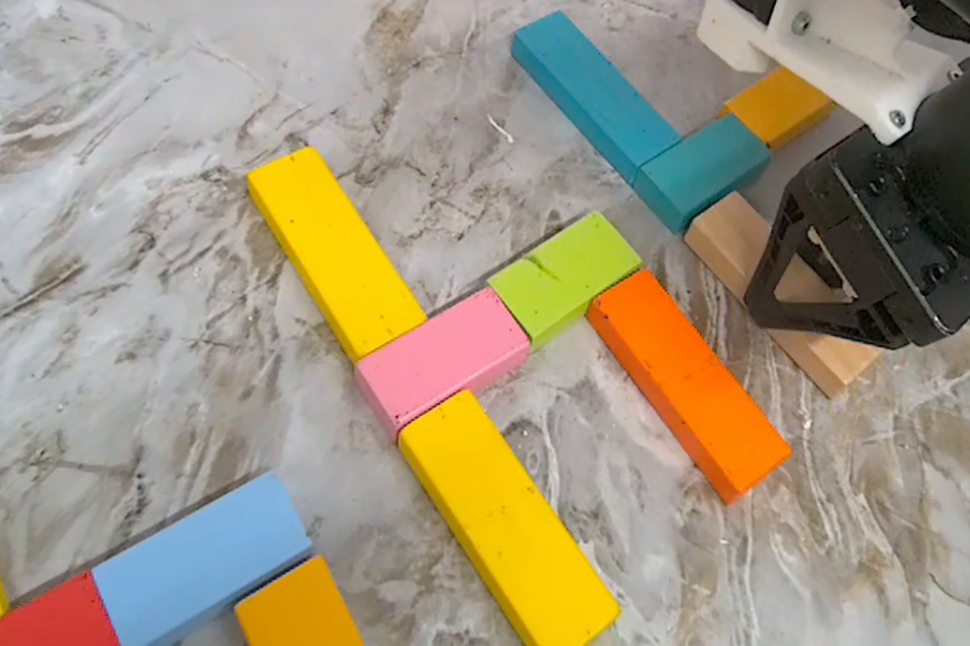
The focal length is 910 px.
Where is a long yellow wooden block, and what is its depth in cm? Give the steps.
Position in the image: (551, 594)
Endpoints: (432, 411), (584, 645)
Span in pixels = sqrt((584 - 432)^2 + (645 - 411)^2) = 279 px
Actual span ≈ 8.8 cm
Distance = focal length * actual span / span in pixels = 910 * 8.8 / 279 = 28.7 cm
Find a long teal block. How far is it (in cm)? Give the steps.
Position in the image: (578, 77)
Endpoints: (529, 25), (653, 158)
Span in pixels = sqrt((653 - 529)^2 + (158 - 25)^2) = 182 px
Actual span ≈ 8.7 cm
Distance = focal length * actual span / span in pixels = 910 * 8.7 / 182 = 43.5 cm
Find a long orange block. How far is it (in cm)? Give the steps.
Position in the image: (649, 335)
Endpoints: (614, 287), (761, 479)
Span in pixels = sqrt((761 - 614)^2 + (479 - 287)^2) = 242 px
Actual span ≈ 8.8 cm
Distance = focal length * actual span / span in pixels = 910 * 8.8 / 242 = 33.1 cm
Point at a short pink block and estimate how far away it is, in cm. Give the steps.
Position in the image: (460, 352)
Endpoints: (369, 402), (514, 321)
Span in pixels = sqrt((514 - 369)^2 + (402 - 321)^2) = 166 px
Actual span ≈ 6.0 cm
Distance = focal length * actual span / span in pixels = 910 * 6.0 / 166 = 32.9 cm
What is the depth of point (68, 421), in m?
0.31
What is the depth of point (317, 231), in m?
0.35
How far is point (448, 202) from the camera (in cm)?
38.8
